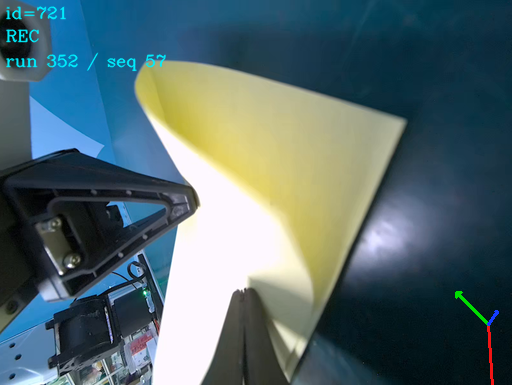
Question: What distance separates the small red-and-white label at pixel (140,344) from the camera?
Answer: 86 mm

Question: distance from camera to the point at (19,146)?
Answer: 96 mm

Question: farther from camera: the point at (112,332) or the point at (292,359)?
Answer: the point at (112,332)

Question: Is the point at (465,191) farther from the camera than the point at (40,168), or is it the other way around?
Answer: the point at (40,168)

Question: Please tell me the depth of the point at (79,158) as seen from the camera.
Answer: 103 mm

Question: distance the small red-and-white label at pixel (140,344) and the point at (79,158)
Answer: 87 mm

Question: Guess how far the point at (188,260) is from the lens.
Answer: 134 mm

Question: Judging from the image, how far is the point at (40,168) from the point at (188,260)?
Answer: 86 mm

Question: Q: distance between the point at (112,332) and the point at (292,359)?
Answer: 377 mm

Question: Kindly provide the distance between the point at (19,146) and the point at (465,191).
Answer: 163 mm

